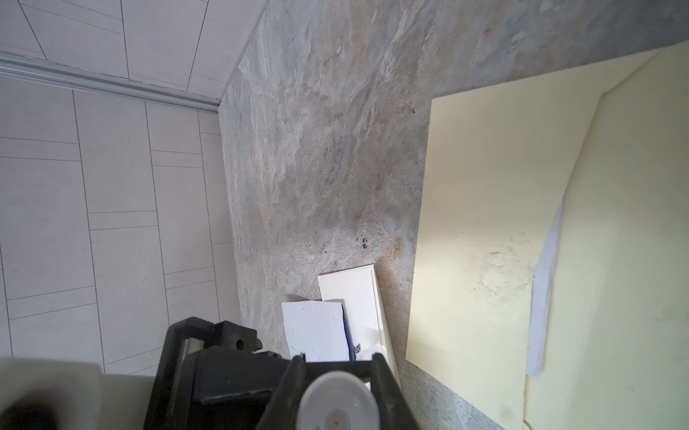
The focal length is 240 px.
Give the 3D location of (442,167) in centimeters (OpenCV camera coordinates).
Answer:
(8.6, -4.7, 18.9)

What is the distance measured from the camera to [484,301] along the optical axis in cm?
17.5

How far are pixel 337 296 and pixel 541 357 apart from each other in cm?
20.4

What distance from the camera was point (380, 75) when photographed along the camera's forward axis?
23.4cm

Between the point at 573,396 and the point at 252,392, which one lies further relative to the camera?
the point at 573,396

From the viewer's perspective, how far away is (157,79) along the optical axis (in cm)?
60.6

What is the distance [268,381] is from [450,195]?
0.169 metres

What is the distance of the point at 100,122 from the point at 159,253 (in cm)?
32.5

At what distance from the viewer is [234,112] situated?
573 mm

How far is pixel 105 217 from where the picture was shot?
58.2 cm

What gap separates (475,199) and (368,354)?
0.644 feet

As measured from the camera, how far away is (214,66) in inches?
22.89

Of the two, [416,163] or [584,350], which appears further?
[416,163]

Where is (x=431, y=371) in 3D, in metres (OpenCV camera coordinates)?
(0.089, 0.117, 0.216)

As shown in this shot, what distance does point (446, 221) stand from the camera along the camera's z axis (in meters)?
0.191

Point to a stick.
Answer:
(336,406)

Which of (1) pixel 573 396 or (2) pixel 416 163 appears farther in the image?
(2) pixel 416 163

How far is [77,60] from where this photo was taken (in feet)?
1.711
